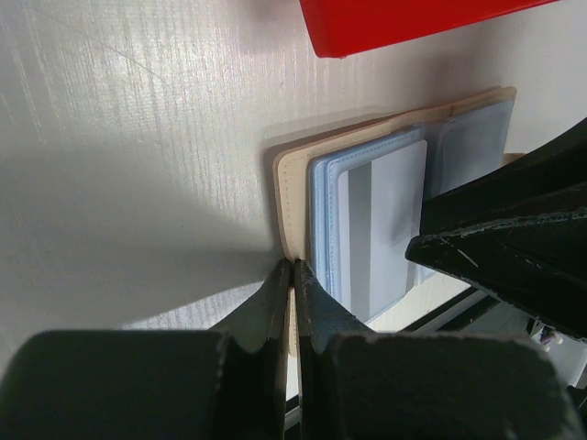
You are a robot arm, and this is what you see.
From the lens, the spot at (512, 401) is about 2.9 cm away.
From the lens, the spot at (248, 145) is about 11.9 cm away.
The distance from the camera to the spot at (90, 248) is 10.2 cm.
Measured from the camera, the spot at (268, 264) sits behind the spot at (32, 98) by 6.1 cm.
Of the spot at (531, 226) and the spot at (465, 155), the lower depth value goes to the spot at (531, 226).
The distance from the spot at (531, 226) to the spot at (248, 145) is 11.0 cm.
